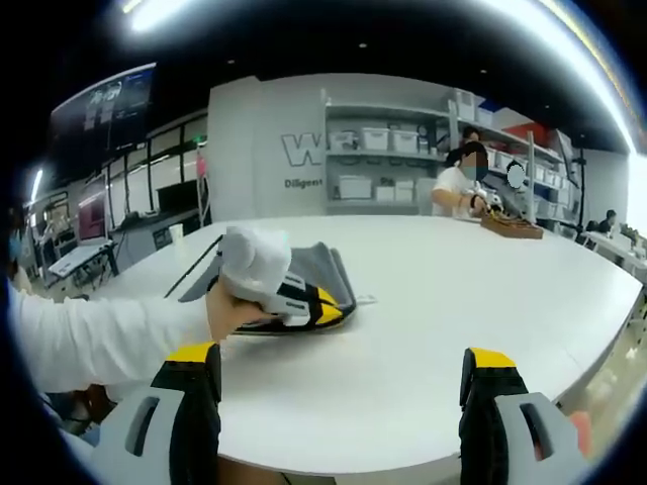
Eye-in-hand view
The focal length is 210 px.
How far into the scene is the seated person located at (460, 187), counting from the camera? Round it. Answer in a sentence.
It's 131 centimeters away.
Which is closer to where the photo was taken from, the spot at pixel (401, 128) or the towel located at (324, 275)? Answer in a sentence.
It's the towel located at (324, 275).
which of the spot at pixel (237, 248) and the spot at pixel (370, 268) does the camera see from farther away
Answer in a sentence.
The spot at pixel (370, 268) is further away.
